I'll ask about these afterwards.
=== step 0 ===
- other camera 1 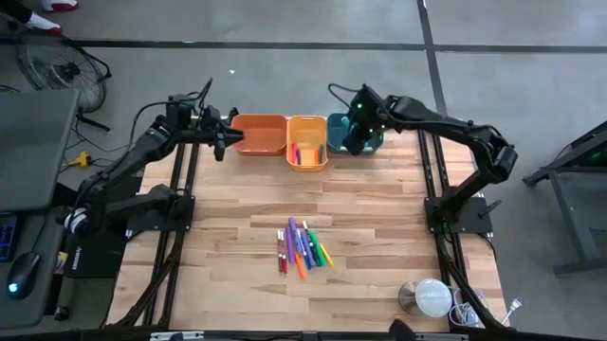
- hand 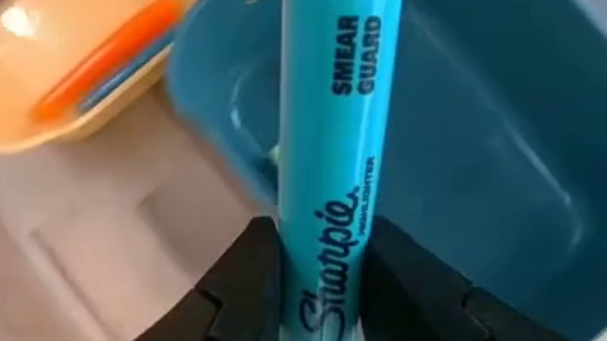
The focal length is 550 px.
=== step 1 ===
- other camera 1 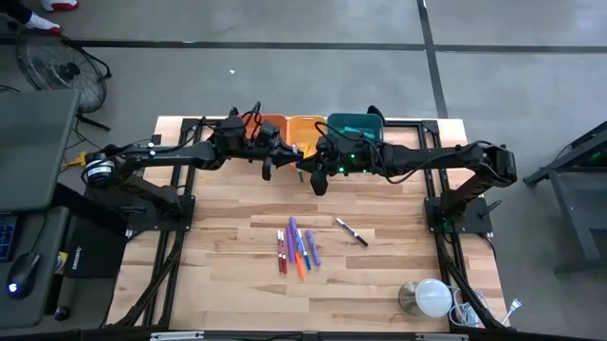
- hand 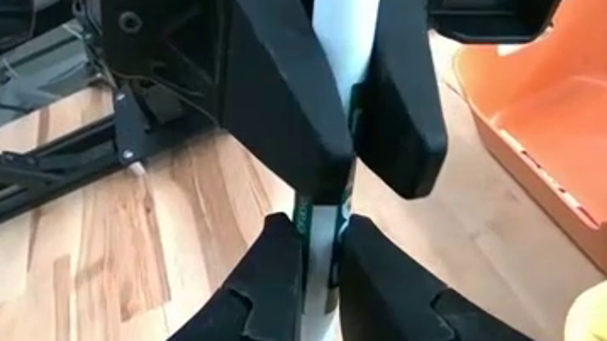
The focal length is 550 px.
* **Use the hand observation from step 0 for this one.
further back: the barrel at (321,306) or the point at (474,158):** the point at (474,158)
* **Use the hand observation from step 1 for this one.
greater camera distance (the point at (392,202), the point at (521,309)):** the point at (392,202)
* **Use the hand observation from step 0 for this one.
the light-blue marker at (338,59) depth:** 7.9 cm
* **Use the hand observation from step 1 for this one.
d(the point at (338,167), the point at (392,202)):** 36.3 cm
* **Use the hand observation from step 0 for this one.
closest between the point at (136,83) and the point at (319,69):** the point at (319,69)
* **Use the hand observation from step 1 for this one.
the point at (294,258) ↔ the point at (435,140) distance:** 2.8 cm
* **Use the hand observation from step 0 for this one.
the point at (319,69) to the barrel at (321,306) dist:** 4.0 cm
